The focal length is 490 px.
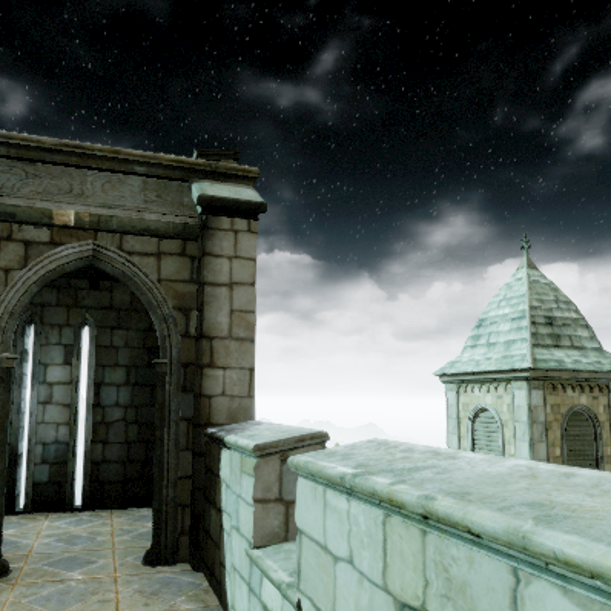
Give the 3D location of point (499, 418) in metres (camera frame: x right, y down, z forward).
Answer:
(8.08, 4.90, 21.72)

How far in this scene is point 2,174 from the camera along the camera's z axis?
19.2 feet

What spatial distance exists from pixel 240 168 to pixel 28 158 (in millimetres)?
2732

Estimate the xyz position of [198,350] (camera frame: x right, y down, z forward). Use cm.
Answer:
(-136, 58, 600)

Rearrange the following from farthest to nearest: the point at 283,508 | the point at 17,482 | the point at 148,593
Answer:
the point at 17,482
the point at 148,593
the point at 283,508

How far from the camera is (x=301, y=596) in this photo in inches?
112

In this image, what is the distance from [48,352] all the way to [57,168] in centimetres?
378

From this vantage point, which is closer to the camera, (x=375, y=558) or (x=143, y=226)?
(x=375, y=558)

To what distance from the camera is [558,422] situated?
20832mm

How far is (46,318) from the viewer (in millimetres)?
8499

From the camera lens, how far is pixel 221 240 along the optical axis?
247 inches

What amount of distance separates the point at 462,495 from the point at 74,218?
18.3 ft

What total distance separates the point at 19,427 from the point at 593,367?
21408 millimetres

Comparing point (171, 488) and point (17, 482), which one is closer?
point (171, 488)

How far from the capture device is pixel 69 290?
875 centimetres

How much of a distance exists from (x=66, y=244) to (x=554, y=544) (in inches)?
230

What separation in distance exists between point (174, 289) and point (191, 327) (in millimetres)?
547

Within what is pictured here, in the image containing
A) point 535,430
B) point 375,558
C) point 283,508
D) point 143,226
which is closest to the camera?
point 375,558

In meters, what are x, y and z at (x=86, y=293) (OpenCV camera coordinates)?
(-4.15, -0.20, 8.86)

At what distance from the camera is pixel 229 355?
604 cm

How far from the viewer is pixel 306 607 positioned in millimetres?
2772

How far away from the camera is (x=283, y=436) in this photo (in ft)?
13.5

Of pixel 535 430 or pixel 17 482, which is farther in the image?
pixel 535 430
